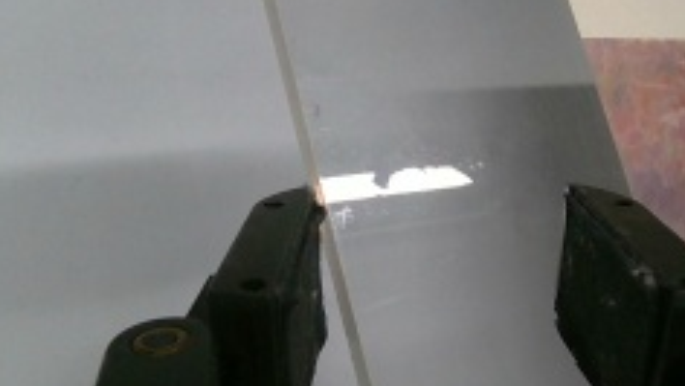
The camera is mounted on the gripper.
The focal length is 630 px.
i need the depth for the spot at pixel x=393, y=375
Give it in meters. 0.148 m
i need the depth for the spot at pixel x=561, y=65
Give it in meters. 0.193 m
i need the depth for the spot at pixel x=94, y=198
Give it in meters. 0.132 m
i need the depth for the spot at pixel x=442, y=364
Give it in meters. 0.154 m
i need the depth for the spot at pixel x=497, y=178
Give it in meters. 0.173 m
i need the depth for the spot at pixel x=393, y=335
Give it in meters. 0.151 m
